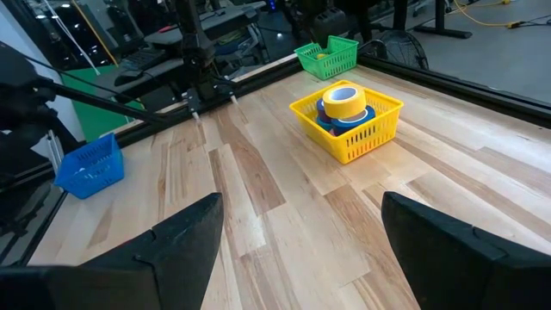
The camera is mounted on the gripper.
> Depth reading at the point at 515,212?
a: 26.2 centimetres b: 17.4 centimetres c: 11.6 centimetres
a: 26.2 centimetres
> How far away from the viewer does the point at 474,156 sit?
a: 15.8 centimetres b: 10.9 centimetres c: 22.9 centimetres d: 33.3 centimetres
d: 33.3 centimetres
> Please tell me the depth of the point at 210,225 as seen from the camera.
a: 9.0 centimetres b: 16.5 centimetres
a: 9.0 centimetres
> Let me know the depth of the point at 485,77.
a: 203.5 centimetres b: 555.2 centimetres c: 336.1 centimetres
a: 203.5 centimetres
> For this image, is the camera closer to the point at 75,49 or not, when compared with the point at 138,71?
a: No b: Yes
a: No
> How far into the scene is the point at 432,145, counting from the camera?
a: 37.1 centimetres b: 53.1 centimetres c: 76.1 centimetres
a: 37.1 centimetres
